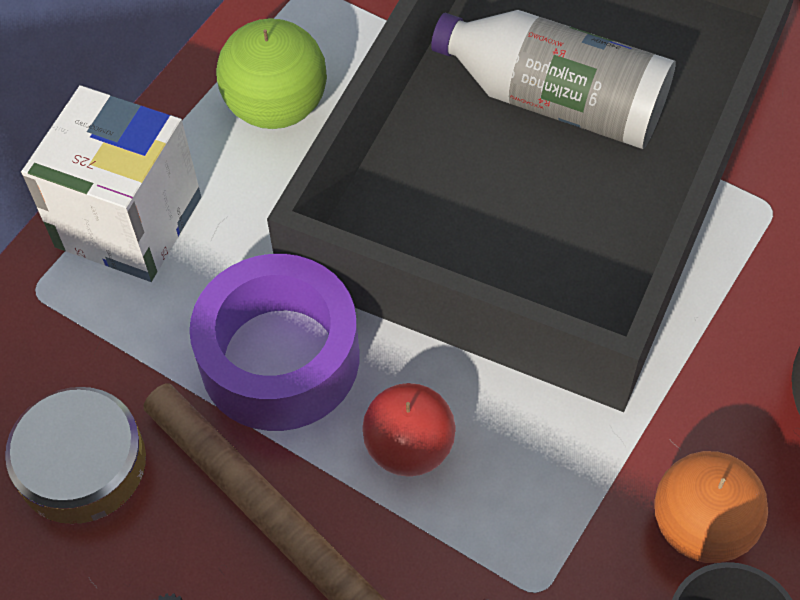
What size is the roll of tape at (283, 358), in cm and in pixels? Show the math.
Actual size: about 11.8 cm
Edge pixels: (251, 258), (304, 425)
Size in pixels = sqrt((304 - 251)^2 + (425 - 258)^2) = 175 px
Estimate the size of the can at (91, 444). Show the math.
Actual size: about 8.4 cm
Edge pixels: (20, 492), (133, 417)
Size in pixels = sqrt((133 - 20)^2 + (492 - 417)^2) = 136 px
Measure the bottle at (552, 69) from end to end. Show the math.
Actual size: about 17.8 cm
Edge pixels: (434, 30), (663, 106)
Size in pixels = sqrt((663 - 434)^2 + (106 - 30)^2) = 241 px
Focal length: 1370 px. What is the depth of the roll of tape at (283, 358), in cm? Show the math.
Depth = focal length * actual size / size in pixels = 1370 * 11.8 / 175 = 92.4 cm
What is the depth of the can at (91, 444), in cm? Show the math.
Depth = focal length * actual size / size in pixels = 1370 * 8.4 / 136 = 84.6 cm
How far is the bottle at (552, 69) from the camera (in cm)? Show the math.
Depth = focal length * actual size / size in pixels = 1370 * 17.8 / 241 = 101.2 cm
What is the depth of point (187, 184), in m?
0.975
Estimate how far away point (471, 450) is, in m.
0.902
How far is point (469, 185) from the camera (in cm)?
100.6
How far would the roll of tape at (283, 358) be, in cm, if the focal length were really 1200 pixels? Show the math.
Depth = focal length * actual size / size in pixels = 1200 * 11.8 / 175 = 80.9 cm
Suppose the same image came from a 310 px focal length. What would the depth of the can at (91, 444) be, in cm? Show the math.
Depth = focal length * actual size / size in pixels = 310 * 8.4 / 136 = 19.1 cm
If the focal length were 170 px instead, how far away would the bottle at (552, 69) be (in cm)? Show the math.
Depth = focal length * actual size / size in pixels = 170 * 17.8 / 241 = 12.6 cm
